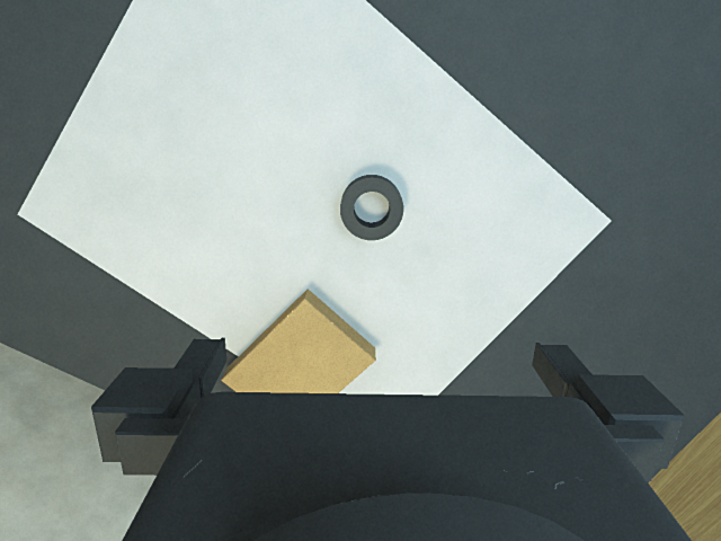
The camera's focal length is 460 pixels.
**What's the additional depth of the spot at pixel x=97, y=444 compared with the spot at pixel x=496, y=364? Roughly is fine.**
Approx. 17 cm.

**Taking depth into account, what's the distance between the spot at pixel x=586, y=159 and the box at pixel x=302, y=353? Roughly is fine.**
Approx. 31 cm.

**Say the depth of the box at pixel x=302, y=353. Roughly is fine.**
Approx. 44 cm.

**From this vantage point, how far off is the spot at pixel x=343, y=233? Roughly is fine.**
Approx. 43 cm.

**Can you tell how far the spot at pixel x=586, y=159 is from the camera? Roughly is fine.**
Approx. 41 cm.

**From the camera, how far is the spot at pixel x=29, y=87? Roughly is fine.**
Approx. 39 cm.

